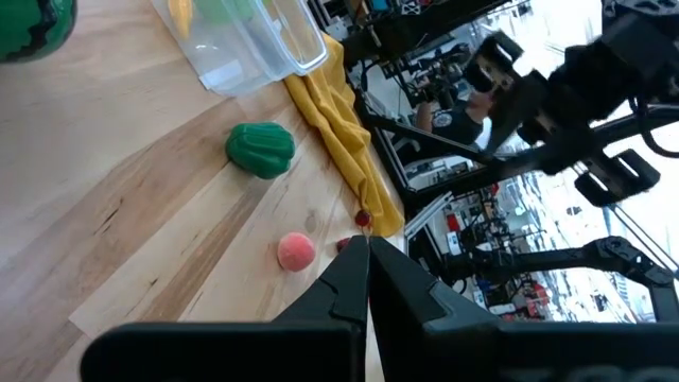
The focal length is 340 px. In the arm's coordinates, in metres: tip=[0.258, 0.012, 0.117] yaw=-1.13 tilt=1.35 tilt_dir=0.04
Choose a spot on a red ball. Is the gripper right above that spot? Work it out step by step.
Red ball: at (295, 248)
Spot straight below the gripper: (105, 338)
Error right in the image ~ 0.111 m
Error up in the image ~ 0.113 m
Image right, in the arm's axes = (cos(yaw), sin(yaw)) = (cos(-1.13), sin(-1.13)) = (0.427, -0.904)
Image up, in the arm's axes = (-sin(yaw), cos(yaw)) = (0.904, 0.427)
Move = error right * image right + error up * image up = 0.111 * (0.427, -0.904) + 0.113 * (0.904, 0.427) = (0.150, -0.052) m
Goal = tip + move = (0.258, 0.012) + (0.150, -0.052) = (0.408, -0.040) m
Distance to move = sqrt(0.150**2 + (-0.052)**2) = 0.159 m
Lined up (within 0.02 m)? 0.159 >= 0.02, so no
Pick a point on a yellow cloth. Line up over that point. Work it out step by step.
Yellow cloth: at (321, 91)
Spot straight below the gripper: (105, 338)
Error right in the image ~ 0.124 m
Error up in the image ~ 0.401 m
Image right, in the arm's axes = (cos(yaw), sin(yaw)) = (cos(-1.13), sin(-1.13)) = (0.427, -0.904)
Image up, in the arm's axes = (-sin(yaw), cos(yaw)) = (0.904, 0.427)
Move = error right * image right + error up * image up = 0.124 * (0.427, -0.904) + 0.401 * (0.904, 0.427) = (0.415, 0.059) m
Goal = tip + move = (0.258, 0.012) + (0.415, 0.059) = (0.673, 0.071) m
Distance to move = sqrt(0.415**2 + 0.059**2) = 0.419 m
Lined up already (within 0.02 m)? 0.419 >= 0.02, so no
